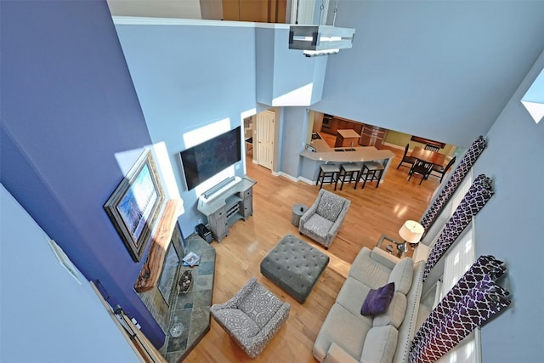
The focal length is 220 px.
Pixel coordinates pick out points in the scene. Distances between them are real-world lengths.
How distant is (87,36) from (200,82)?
1751 mm

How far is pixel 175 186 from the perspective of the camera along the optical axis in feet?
12.3

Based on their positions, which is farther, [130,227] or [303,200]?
[303,200]

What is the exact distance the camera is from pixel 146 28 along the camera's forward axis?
8.46 feet

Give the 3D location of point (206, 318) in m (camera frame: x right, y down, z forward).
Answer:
(-0.99, 2.06, 3.25)

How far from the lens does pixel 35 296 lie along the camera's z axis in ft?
2.86

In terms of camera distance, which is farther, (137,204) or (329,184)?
(329,184)

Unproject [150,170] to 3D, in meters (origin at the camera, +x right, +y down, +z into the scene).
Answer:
(-1.50, -0.14, 2.65)

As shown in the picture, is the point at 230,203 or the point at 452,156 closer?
the point at 230,203

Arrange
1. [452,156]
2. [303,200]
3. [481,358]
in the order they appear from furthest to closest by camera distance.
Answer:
1. [452,156]
2. [303,200]
3. [481,358]

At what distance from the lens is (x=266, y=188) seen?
6.28 metres

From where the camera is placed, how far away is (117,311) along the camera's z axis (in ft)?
6.36

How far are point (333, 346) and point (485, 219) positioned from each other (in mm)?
2299

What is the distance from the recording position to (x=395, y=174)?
7125 millimetres

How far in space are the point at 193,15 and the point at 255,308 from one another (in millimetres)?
4658

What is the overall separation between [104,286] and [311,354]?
280cm

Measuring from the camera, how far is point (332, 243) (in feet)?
15.4

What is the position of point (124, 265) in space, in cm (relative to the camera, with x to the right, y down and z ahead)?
(-141, 81, 206)

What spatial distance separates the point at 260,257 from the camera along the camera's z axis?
14.3 feet

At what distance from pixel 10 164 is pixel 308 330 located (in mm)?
3763

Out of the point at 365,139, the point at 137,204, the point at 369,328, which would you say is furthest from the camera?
the point at 365,139

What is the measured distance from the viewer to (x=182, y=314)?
129 inches

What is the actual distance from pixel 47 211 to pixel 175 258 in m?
2.54
